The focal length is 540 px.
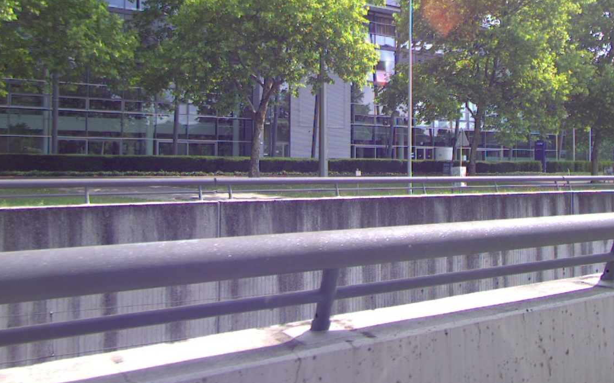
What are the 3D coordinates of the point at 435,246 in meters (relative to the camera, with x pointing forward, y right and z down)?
(12.62, 2.98, 1.21)

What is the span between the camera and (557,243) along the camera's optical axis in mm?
14764

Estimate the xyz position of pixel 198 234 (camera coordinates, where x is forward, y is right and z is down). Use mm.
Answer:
(9833, -1958, 740)

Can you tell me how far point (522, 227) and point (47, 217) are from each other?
438 inches

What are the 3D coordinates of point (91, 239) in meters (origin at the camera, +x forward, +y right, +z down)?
(8.95, -3.52, 0.74)

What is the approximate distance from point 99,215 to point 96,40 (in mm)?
12256

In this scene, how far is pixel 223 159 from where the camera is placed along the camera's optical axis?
3326 centimetres

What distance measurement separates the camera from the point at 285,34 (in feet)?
65.9

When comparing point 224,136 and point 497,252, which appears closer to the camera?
point 497,252

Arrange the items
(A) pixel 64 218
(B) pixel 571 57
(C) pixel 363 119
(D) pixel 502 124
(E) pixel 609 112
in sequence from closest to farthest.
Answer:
1. (A) pixel 64 218
2. (D) pixel 502 124
3. (B) pixel 571 57
4. (E) pixel 609 112
5. (C) pixel 363 119

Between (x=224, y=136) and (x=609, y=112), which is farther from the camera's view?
(x=224, y=136)

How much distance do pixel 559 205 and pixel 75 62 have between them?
1589 cm

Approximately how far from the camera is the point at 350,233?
37.4ft

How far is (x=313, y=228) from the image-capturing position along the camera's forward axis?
11.0 m

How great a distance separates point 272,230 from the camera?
34.8 ft

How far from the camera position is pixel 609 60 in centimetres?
3895

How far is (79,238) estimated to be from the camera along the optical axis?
29.2 feet

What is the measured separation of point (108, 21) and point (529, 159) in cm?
3937

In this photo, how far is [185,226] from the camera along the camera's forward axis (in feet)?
31.8

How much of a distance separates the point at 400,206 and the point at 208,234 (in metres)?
4.46

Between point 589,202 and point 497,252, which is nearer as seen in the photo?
point 497,252

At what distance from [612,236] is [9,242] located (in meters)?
15.6

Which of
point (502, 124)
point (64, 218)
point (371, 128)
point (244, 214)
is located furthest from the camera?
point (371, 128)
